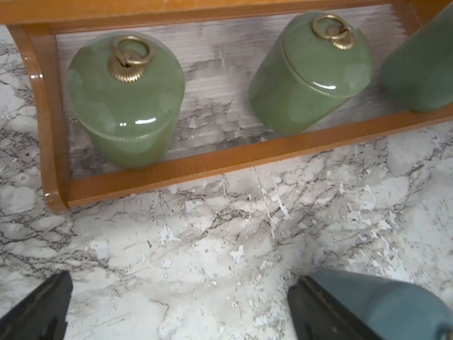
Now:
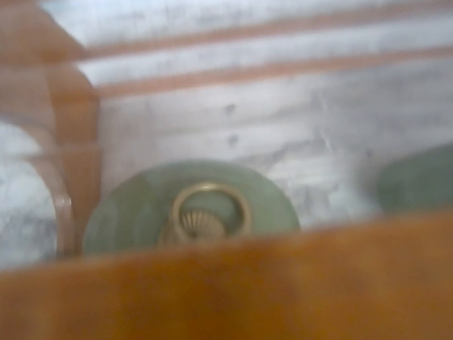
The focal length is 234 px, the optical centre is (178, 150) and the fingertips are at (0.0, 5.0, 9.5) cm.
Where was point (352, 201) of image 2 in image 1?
[241, 115]
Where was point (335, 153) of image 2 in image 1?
[227, 70]
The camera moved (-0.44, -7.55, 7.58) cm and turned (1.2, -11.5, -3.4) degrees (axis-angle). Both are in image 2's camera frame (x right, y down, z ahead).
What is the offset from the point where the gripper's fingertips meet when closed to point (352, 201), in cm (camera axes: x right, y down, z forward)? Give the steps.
In image 1: (241, 115)
Lens distortion: small, but non-square pixels can throw off triangulation
Estimated depth ≈ 16.6 cm
Right of the camera ≈ 12.3 cm
Down from the camera ≈ 3.3 cm
From the fingertips = (right, down, depth) - fingertips = (12.3, 3.3, 16.6) - (0.0, 5.0, 9.5) = (12.3, -1.7, 7.1) cm
Between the fingers? no
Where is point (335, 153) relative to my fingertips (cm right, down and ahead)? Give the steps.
In image 1: (227, 70)
Lens distortion: small, but non-square pixels can throw off triangulation
Estimated depth ≈ 17.7 cm
Right of the camera = (x - centre x) × depth / focal length = (335 - 178) × 17.7 / 234 = 11.9 cm
Down from the camera = (y - centre y) × depth / focal length = (153 - 150) × 17.7 / 234 = 0.2 cm
From the fingertips = (right, down, depth) - fingertips = (11.9, 0.2, 17.7) - (0.0, 5.0, 9.5) = (11.9, -4.8, 8.2) cm
Between the fingers? no
